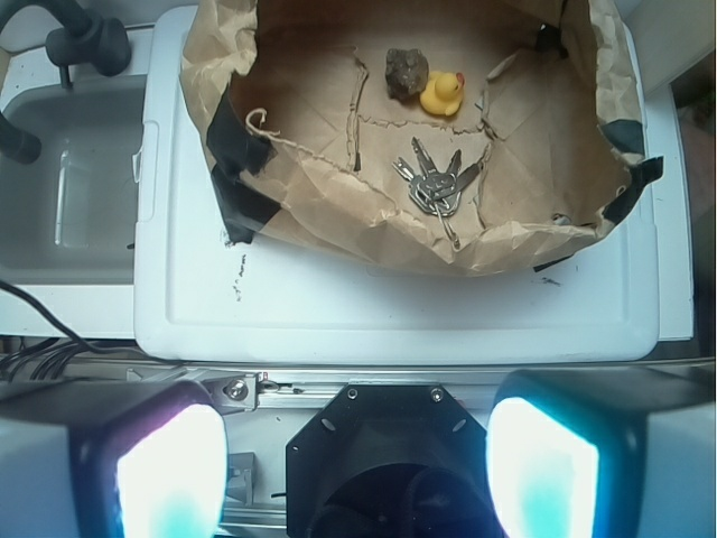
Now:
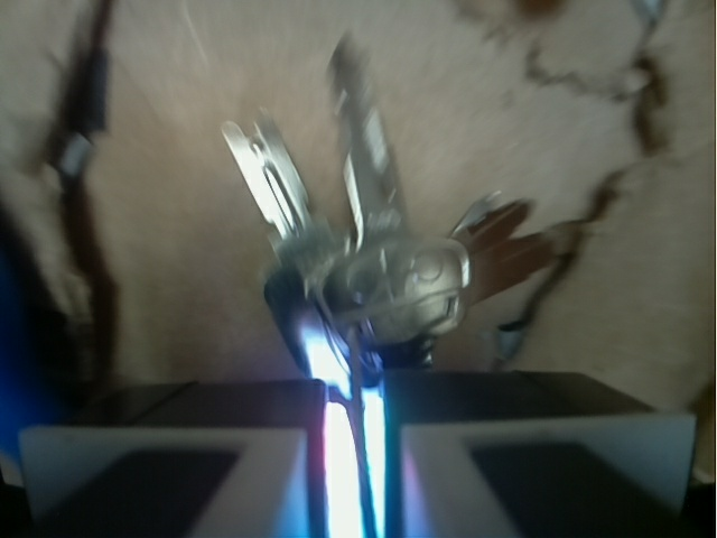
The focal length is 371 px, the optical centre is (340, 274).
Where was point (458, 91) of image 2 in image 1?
[438, 141]
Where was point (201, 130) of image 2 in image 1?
[381, 164]
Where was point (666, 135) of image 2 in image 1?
[498, 133]
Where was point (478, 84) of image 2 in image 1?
[443, 138]
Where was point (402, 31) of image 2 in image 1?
[421, 132]
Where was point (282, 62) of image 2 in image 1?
[396, 145]
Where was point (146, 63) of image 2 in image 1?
[366, 152]
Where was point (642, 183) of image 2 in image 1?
[496, 147]
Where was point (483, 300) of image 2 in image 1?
[464, 190]
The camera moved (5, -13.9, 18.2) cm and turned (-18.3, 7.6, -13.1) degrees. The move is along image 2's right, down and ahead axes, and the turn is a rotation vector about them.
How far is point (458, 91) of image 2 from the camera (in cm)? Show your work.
In image 1: (438, 141)
Lens distortion: small
Without the rotation = (438, 141) rotated by (18.3, -7.6, 13.1) degrees = (445, 19)
Disparity in y = 19 - 91 = -72 px
Pixels from centre = 19 - 274 = -255 px
Depth = (focal length * move down - pixels from centre * move ahead) / disparity = (371 * (-13.9) - (-255) * 18.2) / (-72) = (-5156.9 - (-4641)) / (-72) = -515.9 / (-72) = 7.2 cm
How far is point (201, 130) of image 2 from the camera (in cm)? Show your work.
In image 1: (381, 164)
Lens distortion: small
Without the rotation = (381, 164) rotated by (18.3, -7.6, 13.1) degrees = (377, 28)
Disparity in x = 377 - 201 = 176 px
Pixels from centre = 377 - 340 = 37 px
Depth = (focal length * move right - pixels from centre * move ahead) / disparity = (371 * 5 - 37 * 18.2) / 176 = (1855 - 673.4) / 176 = 1181.6 / 176 = 6.7 cm
